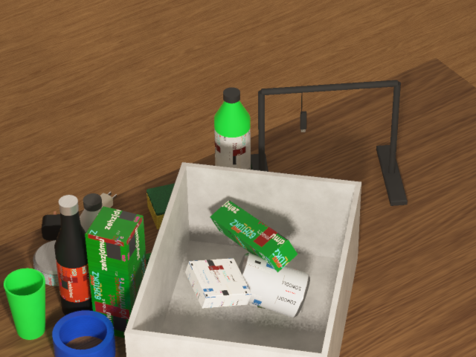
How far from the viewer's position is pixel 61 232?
2.450 meters

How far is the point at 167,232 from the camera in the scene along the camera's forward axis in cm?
248.1

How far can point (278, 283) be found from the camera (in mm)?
2432

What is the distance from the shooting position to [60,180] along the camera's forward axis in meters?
3.990

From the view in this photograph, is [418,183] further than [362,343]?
Yes

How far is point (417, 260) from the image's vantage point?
8.670 feet

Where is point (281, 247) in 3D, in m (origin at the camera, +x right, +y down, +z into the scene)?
(0.068, 0.107, 2.426)

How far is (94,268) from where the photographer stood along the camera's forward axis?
243.1cm

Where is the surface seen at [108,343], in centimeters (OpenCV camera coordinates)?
(-20.3, 26.0, 244.0)

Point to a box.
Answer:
(116, 264)

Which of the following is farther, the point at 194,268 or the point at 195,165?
the point at 195,165

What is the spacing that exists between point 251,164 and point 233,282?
18.53 inches

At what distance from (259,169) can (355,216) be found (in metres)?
0.327

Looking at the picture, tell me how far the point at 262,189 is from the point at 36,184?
4.946 feet

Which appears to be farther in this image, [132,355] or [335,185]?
[335,185]

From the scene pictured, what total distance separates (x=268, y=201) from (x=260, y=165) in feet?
0.580

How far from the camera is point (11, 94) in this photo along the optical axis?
4275mm

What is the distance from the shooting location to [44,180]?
3.991 metres

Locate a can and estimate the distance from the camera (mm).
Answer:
(274, 285), 2431 mm
